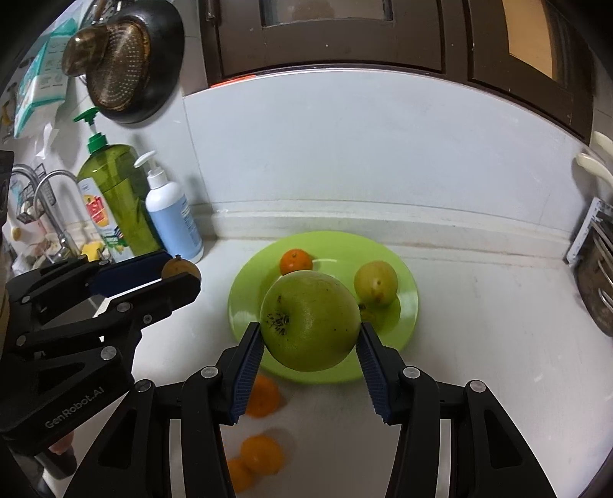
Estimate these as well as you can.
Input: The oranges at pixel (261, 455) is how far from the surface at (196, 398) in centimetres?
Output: About 12.9 cm
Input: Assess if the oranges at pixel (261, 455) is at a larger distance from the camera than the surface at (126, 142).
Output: No
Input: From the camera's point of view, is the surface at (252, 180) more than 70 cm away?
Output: No
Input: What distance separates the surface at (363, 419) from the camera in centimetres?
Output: About 17.6 cm
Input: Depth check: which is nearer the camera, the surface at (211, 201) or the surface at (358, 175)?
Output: The surface at (358, 175)
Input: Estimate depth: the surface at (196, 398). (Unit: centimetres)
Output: About 6.1 cm
